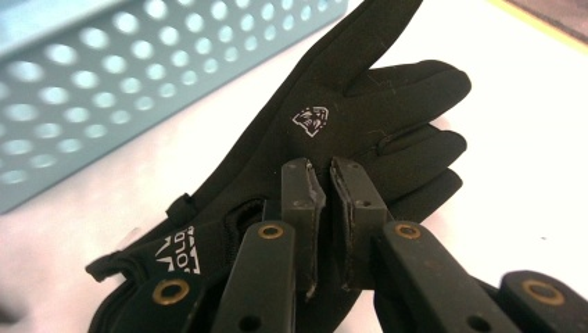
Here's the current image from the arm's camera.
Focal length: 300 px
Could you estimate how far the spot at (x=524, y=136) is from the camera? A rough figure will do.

18 centimetres

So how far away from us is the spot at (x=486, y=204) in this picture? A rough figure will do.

16 centimetres

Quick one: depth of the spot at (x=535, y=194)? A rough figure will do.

16 centimetres

